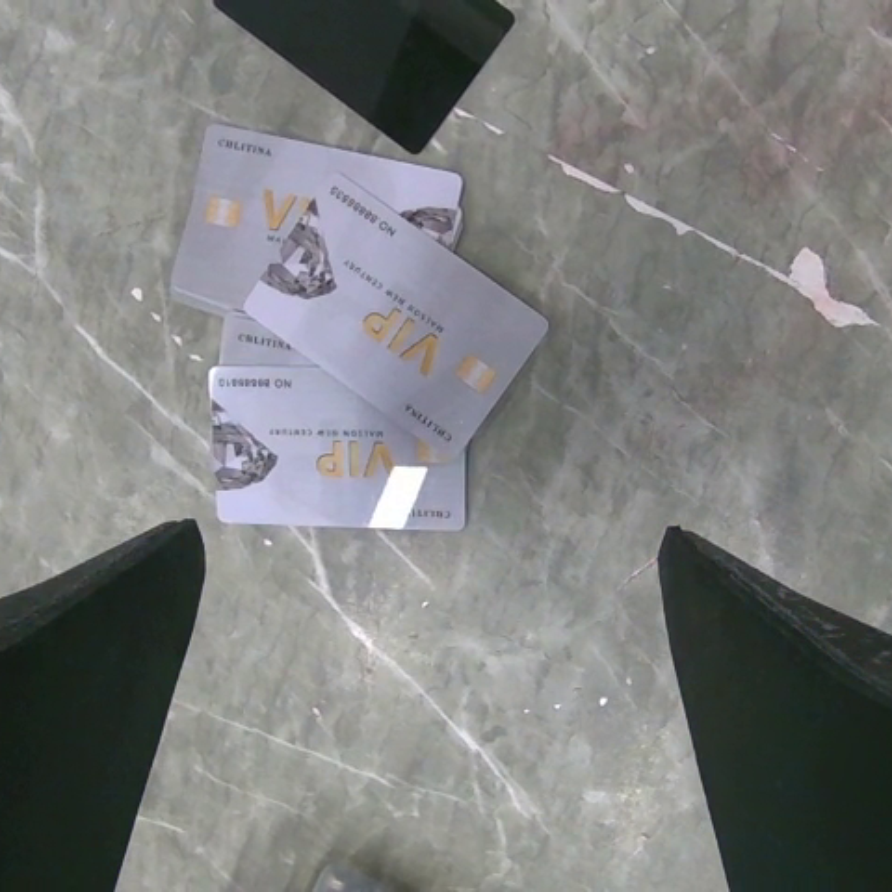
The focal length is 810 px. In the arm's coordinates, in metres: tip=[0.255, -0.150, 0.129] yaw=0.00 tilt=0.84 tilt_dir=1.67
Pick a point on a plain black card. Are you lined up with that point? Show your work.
Plain black card: at (394, 54)
Going straight down, the gripper lands at: (481, 484)
Error right in the picture ≈ -0.029 m
Error up in the picture ≈ 0.138 m
Picture right, in the arm's axes = (cos(yaw), sin(yaw)) = (cos(0.00), sin(0.00)) = (1.000, 0.000)
Picture up, in the arm's axes = (-sin(yaw), cos(yaw)) = (0.000, 1.000)
Move = error right × picture right + error up × picture up = -0.029 × (1.000, 0.000) + 0.138 × (0.000, 1.000) = (-0.029, 0.138) m
Target = tip + move = (0.255, -0.150) + (-0.029, 0.138) = (0.226, -0.012) m
Length of the move = √((-0.029)² + 0.138²) = 0.141 m
Lined up (within 0.02 m)? 0.141 ≥ 0.02, so no
